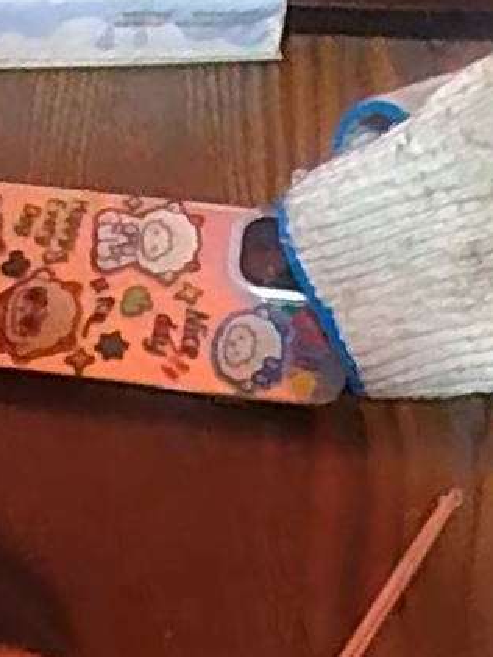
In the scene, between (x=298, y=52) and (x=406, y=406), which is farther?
(x=298, y=52)

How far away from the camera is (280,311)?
1.040 ft

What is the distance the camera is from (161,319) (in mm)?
311

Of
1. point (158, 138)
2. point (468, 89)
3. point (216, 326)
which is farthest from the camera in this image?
point (158, 138)

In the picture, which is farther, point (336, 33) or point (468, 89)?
point (336, 33)

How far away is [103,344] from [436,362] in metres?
0.09

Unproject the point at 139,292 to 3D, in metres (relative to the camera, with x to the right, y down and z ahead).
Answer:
(-0.031, -0.010, 0.317)

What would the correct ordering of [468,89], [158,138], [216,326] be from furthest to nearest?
[158,138], [216,326], [468,89]

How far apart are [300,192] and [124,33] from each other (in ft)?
0.36

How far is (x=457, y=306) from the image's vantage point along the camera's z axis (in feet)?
0.96

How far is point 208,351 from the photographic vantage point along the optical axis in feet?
1.01

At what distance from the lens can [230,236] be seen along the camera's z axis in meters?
0.33

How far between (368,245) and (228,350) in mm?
49

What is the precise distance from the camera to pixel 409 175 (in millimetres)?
287

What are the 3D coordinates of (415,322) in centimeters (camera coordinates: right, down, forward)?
(4.4, -0.2, 29.4)

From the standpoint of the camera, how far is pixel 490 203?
0.29 m

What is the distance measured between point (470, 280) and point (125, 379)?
0.10 m

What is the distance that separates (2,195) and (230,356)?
0.09 metres

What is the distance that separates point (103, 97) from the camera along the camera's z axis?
15.02 inches

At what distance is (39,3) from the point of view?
0.36m

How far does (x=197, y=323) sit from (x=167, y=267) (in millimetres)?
22

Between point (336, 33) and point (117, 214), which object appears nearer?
point (117, 214)

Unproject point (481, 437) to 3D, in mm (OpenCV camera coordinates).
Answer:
(63, 29, 309)
